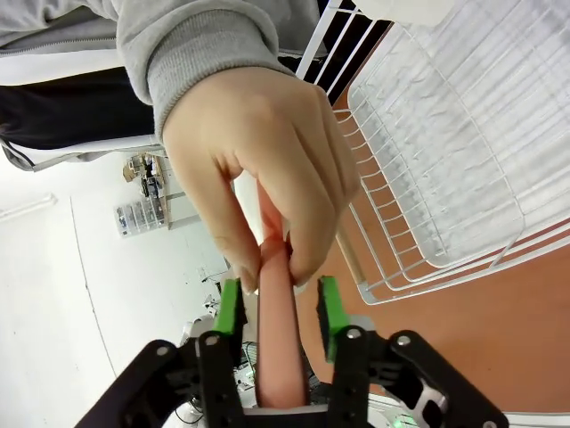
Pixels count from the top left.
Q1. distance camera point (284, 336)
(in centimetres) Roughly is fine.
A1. 12 cm

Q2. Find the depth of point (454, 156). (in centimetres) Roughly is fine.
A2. 37 cm

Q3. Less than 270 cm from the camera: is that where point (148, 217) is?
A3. no

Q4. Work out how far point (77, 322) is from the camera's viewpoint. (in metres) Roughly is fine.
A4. 4.26 m

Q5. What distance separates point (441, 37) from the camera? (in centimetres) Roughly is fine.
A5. 32 cm

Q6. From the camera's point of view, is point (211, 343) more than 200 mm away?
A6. no

